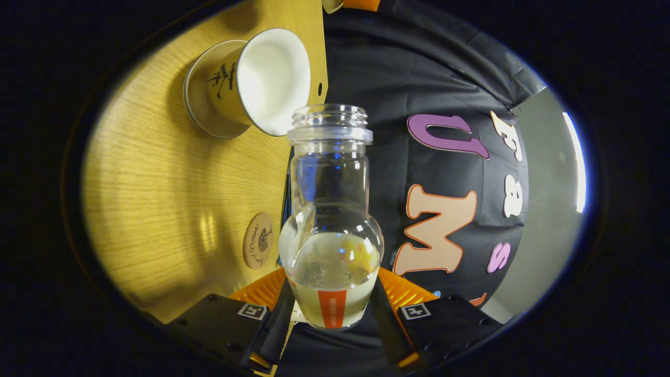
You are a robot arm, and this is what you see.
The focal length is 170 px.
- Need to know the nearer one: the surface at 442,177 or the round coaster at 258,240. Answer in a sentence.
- Out of the surface at 442,177 and the round coaster at 258,240, closest to the camera is the round coaster at 258,240.
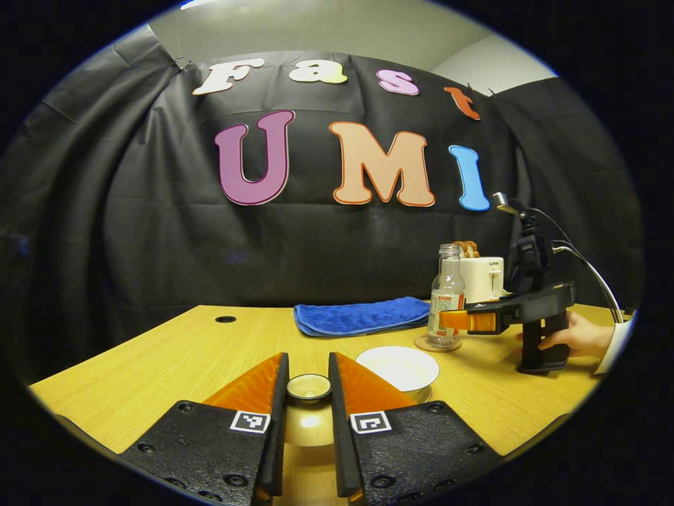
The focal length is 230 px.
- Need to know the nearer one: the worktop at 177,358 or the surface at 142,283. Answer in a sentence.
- Out of the worktop at 177,358 and the surface at 142,283, closest to the camera is the worktop at 177,358.
